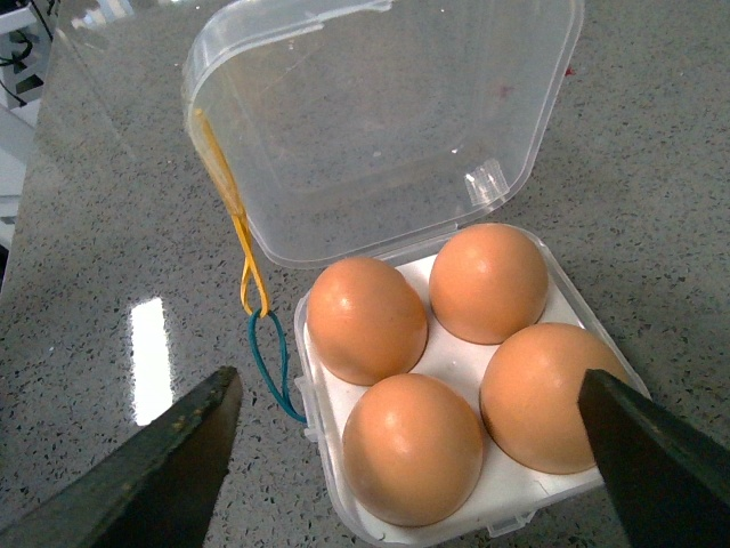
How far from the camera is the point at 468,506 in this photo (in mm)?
126

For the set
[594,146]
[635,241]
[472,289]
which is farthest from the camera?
[594,146]

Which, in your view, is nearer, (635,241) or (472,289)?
(472,289)

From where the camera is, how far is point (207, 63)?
0.10m

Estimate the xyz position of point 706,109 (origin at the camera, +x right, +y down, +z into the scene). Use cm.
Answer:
(19.3, -9.7, 25.5)

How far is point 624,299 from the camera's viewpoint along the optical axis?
194mm

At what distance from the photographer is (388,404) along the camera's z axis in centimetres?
12.0

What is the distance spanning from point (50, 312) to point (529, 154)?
0.25 metres

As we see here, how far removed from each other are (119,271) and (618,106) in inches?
12.11

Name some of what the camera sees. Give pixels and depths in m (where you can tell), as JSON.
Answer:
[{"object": "blue-yellow tag", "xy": [260, 331]}, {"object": "eggs", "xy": [407, 383], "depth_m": 0.124}]

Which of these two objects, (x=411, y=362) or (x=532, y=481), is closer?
(x=532, y=481)

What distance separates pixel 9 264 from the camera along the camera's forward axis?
0.27 metres

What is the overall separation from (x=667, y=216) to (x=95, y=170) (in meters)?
0.35

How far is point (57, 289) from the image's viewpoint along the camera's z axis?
25.5 cm

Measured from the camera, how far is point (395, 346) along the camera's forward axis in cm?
14.5

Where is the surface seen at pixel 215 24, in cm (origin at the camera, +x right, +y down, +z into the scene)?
(-3.3, -5.6, 9.9)

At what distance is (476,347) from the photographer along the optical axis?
15.6 centimetres

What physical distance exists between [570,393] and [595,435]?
2.3cm
